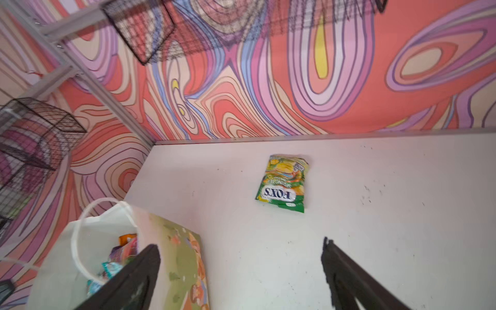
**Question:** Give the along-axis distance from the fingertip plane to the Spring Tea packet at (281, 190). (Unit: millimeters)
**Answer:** About 302 mm, forward only.

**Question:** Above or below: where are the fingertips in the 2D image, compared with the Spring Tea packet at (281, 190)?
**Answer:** In the 2D image, the fingertips are below the Spring Tea packet at (281, 190).

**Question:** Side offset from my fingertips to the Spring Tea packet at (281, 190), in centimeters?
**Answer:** Roughly 11.8 cm to the right.

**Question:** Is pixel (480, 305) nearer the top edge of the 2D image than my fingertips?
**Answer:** No.

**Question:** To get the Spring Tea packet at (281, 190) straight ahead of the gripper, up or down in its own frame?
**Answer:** It's down.

